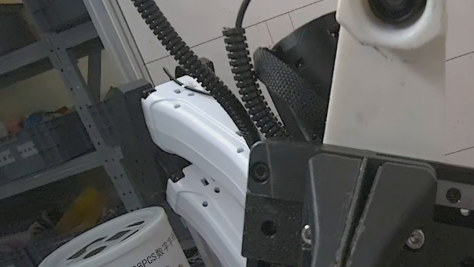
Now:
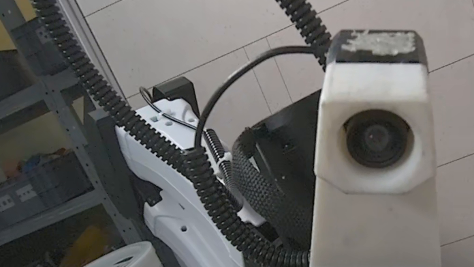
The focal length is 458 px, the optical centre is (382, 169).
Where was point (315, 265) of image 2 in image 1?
moved
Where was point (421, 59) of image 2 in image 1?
moved
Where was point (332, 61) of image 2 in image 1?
moved
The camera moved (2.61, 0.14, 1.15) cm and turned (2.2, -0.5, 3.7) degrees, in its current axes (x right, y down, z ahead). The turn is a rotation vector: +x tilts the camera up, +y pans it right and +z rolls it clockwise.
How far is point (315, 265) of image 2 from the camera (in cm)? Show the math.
In image 1: it moved, so can't triangulate
Depth ≈ 17.3 cm
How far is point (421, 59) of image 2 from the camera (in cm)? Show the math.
In image 1: it moved, so can't triangulate
Depth ≈ 15.3 cm
